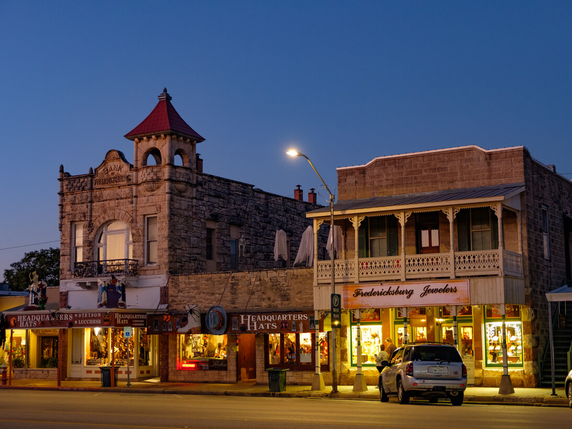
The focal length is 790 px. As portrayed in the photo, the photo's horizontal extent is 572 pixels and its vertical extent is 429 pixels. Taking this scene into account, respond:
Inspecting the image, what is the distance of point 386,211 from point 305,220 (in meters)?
18.1

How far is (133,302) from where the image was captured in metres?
36.5

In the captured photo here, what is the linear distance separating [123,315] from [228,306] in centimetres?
471

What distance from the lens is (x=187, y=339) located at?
115 feet

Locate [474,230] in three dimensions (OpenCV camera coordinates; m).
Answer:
(6.92, 0.59, 29.24)

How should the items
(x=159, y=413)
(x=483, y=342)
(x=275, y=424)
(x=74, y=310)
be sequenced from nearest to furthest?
1. (x=275, y=424)
2. (x=159, y=413)
3. (x=483, y=342)
4. (x=74, y=310)

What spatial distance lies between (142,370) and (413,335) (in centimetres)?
1295

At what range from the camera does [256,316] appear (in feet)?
105

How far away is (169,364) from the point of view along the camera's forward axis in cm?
3500

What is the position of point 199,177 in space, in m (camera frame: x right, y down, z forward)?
(-4.10, -1.75, 37.63)

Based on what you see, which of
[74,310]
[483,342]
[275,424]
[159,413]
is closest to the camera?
[275,424]

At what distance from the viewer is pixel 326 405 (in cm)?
2132

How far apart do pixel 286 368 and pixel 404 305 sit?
214 inches

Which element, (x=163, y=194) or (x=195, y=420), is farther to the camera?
(x=163, y=194)

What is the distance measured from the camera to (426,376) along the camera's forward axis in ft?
68.8

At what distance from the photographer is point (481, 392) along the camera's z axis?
2538 cm

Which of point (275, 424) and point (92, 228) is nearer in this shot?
point (275, 424)

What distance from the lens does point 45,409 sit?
20.3 meters

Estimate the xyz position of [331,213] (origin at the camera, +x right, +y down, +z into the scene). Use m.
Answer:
(1.62, -0.03, 28.23)

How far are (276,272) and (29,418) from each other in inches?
635

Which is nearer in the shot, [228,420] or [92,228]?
[228,420]

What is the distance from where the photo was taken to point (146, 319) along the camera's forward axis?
3521cm

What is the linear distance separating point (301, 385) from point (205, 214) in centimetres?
1044
